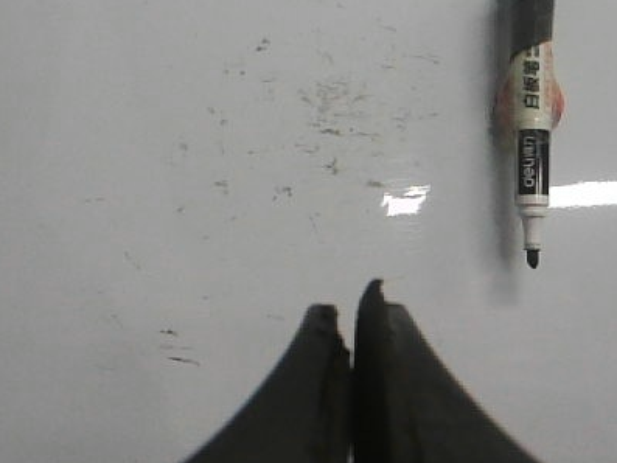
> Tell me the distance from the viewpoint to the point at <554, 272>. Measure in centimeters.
34.4 cm
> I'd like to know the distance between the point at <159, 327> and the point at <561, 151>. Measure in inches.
7.9 in
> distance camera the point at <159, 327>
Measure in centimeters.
34.8 cm
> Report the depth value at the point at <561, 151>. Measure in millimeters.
346 mm
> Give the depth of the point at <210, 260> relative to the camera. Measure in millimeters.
346 mm
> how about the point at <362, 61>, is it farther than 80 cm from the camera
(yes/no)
no
